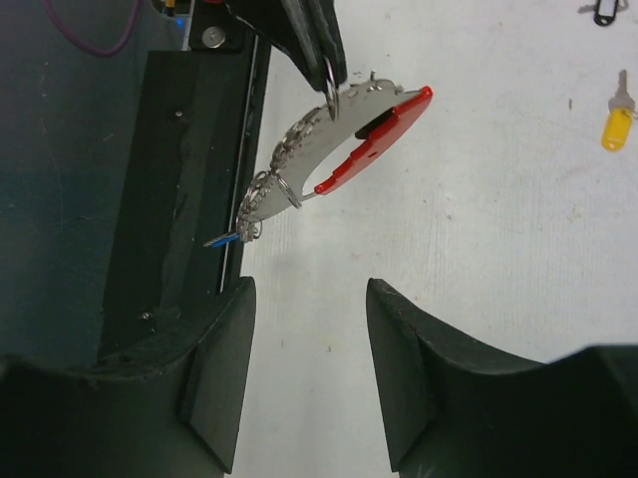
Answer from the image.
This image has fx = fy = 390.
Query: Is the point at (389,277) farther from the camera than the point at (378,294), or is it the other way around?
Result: the point at (389,277)
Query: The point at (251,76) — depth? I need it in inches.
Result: approx. 18.8 in
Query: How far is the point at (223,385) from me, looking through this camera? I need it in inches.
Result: approx. 3.9 in
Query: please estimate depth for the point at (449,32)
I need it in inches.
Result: approx. 18.0 in
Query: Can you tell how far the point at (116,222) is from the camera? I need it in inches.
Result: approx. 18.2 in
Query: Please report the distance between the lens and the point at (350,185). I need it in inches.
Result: approx. 17.3 in
